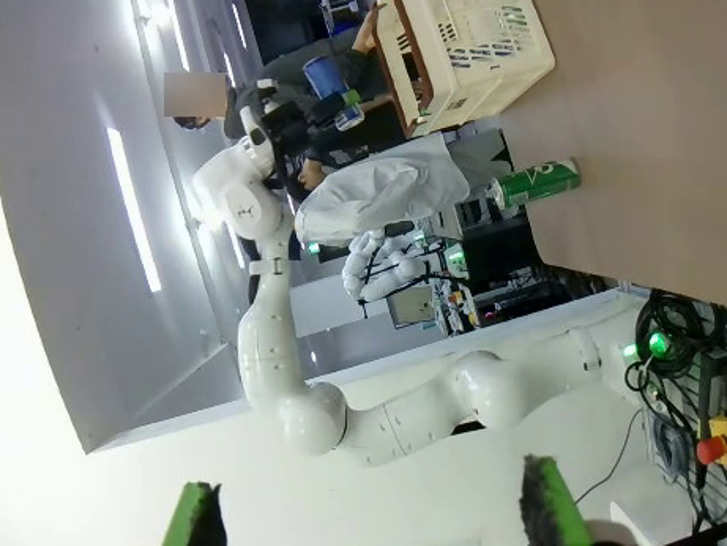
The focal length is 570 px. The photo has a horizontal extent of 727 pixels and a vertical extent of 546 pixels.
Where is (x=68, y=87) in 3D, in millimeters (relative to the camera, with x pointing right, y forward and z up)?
(-1729, 2920, 1120)

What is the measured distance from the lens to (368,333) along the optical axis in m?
5.324

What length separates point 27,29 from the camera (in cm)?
250.8

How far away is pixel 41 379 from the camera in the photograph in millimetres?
2099

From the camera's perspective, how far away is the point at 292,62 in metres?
1.964

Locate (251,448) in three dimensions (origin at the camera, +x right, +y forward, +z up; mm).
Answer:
(-416, 1986, -640)

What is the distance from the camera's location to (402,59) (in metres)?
1.132

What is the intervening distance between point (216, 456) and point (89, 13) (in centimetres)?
312.9

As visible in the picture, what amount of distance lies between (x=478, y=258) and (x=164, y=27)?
11.889 ft

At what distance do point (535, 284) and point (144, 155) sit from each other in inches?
113.02

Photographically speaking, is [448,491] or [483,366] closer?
[483,366]

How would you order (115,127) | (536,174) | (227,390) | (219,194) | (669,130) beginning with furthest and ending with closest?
(227,390), (115,127), (219,194), (536,174), (669,130)

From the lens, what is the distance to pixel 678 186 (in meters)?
0.564

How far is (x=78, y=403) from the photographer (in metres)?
2.291

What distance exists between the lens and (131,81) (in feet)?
12.897

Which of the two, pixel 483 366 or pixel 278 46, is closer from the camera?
pixel 483 366

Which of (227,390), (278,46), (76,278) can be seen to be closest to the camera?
(76,278)

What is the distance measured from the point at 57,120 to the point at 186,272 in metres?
1.721

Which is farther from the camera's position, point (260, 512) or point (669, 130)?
point (260, 512)

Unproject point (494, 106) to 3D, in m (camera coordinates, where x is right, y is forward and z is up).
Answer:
(0.233, 0.976, 0.303)

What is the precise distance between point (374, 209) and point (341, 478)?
974mm

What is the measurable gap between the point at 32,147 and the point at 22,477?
1558mm

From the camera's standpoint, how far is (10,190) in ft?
7.138
